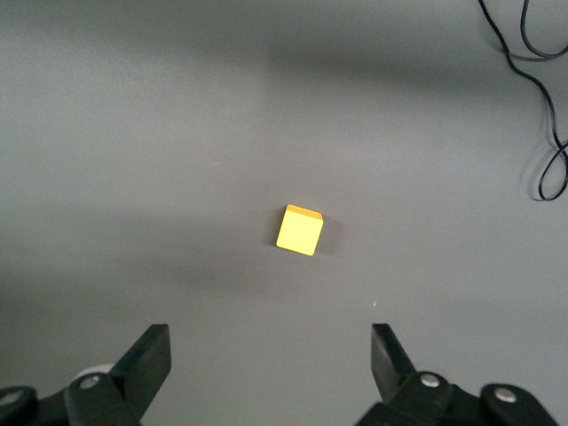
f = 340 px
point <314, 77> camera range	45.7 centimeters.
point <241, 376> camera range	54.4 centimeters.
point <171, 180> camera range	48.9 centimeters.
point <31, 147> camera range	48.7 centimeters.
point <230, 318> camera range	52.6 centimeters.
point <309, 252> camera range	45.0 centimeters.
